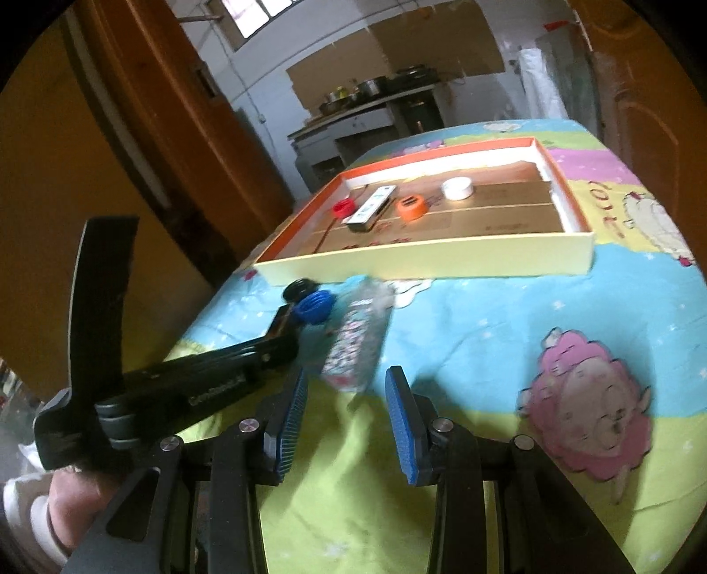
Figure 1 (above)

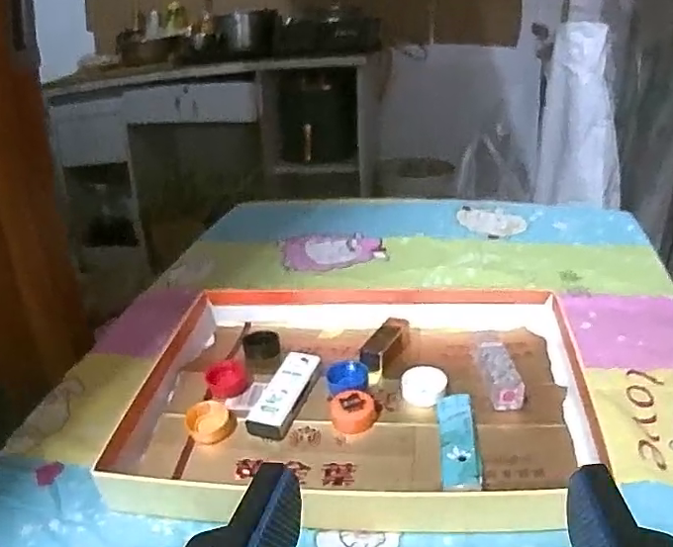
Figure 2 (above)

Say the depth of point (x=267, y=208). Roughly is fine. About 32 inches
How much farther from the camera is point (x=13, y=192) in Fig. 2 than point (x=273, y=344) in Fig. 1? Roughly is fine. 10 inches
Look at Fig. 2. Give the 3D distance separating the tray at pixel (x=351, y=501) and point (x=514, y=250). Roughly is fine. About 16 inches
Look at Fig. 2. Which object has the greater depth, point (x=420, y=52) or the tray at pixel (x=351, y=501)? Point (x=420, y=52)
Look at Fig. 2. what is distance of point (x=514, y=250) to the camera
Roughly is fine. About 25 inches
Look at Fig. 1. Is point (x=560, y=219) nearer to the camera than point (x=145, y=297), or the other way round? Point (x=560, y=219)
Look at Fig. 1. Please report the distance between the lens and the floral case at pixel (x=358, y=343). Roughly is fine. About 6 inches
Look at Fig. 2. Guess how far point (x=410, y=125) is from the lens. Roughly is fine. About 90 inches
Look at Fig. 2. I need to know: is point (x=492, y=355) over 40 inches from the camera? No
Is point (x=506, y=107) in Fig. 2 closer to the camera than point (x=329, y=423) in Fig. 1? No
